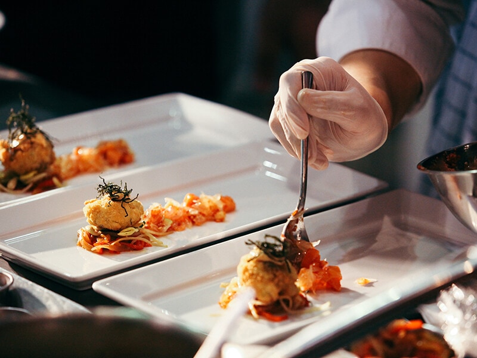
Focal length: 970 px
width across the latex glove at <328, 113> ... 10.8 cm
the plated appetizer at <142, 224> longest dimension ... 14.7 cm
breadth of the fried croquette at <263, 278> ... 5.1 cm
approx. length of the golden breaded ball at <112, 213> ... 5.5 cm
